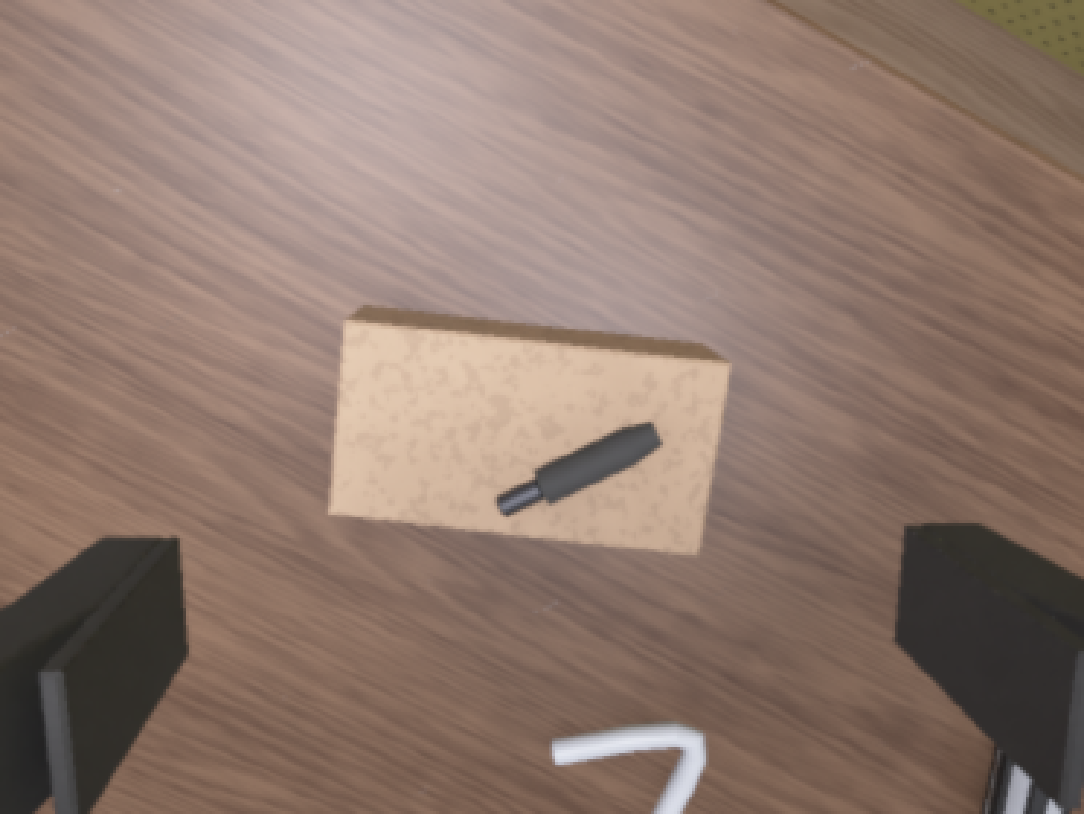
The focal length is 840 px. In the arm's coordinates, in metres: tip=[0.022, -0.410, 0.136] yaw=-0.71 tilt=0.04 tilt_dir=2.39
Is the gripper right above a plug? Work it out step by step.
Plug: pixel (582, 469)
Spot straight below the gripper: (527, 436)
Error right in the image ≈ 0.012 m
Error up in the image ≈ -0.005 m
Image right, in the arm's axes = (cos(yaw), sin(yaw)) = (cos(-0.71), sin(-0.71)) = (0.758, -0.652)
Image up, in the arm's axes = (-sin(yaw), cos(yaw)) = (0.652, 0.758)
Move = error right · image right + error up · image up = 0.012 · (0.758, -0.652) + (-0.005) · (0.652, 0.758) = (0.006, -0.012) m
Target = tip + move = (0.022, -0.410) + (0.006, -0.012) = (0.028, -0.422) m
Length of the move = √(0.006² + (-0.012)²) = 0.013 m
Lined up (within 0.02 m)? 0.013 < 0.02, so yes
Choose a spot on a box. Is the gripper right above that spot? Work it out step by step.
Box: pixel (518, 417)
Spot straight below the gripper: (527, 436)
Error right in the image ≈ -0.002 m
Error up in the image ≈ 0.005 m
Image right, in the arm's axes = (cos(yaw), sin(yaw)) = (cos(-0.71), sin(-0.71)) = (0.758, -0.652)
Image up, in the arm's axes = (-sin(yaw), cos(yaw)) = (0.652, 0.758)
Move = error right · image right + error up · image up = -0.002 · (0.758, -0.652) + 0.005 · (0.652, 0.758) = (0.002, 0.005) m
Target = tip + move = (0.022, -0.410) + (0.002, 0.005) = (0.024, -0.405) m
Length of the move = √(0.002² + 0.005²) = 0.005 m
Lined up (within 0.02 m)? 0.005 < 0.02, so yes
